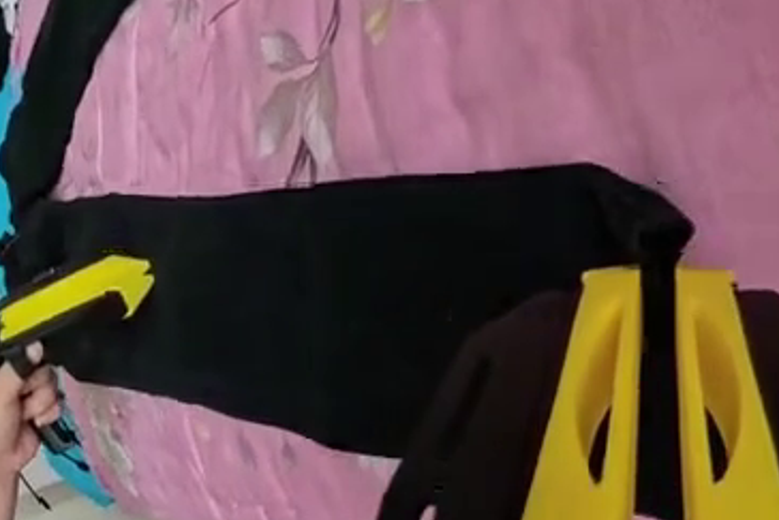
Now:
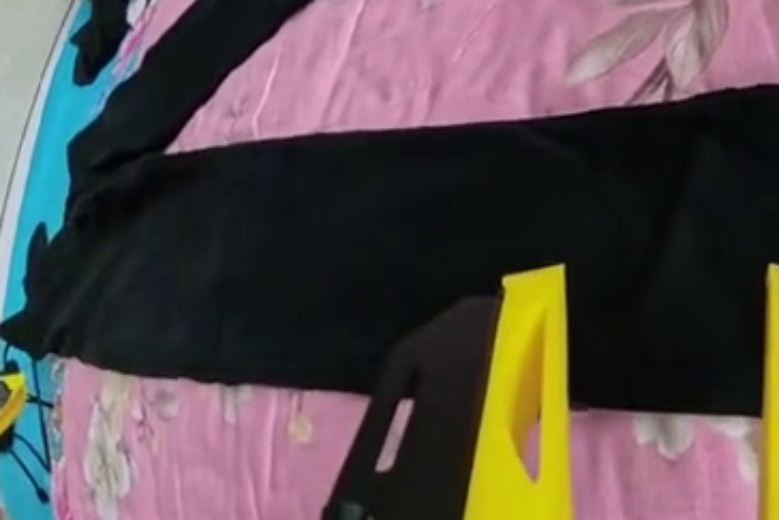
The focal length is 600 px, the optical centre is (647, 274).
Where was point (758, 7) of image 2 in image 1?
[357, 75]
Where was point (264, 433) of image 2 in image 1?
[185, 427]
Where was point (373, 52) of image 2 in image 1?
[150, 104]
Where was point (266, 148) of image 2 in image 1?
[109, 204]
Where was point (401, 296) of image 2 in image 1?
[214, 342]
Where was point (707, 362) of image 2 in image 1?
[376, 416]
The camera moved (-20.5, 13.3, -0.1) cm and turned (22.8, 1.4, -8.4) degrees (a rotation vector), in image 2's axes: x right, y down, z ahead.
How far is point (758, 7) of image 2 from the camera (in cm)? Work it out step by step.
Same point in image 1: (357, 75)
Lens distortion: too large to triangulate
Estimated depth ≈ 29.7 cm
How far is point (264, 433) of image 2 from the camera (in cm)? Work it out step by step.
Same point in image 1: (185, 427)
Lens distortion: too large to triangulate
Estimated depth ≈ 37.7 cm
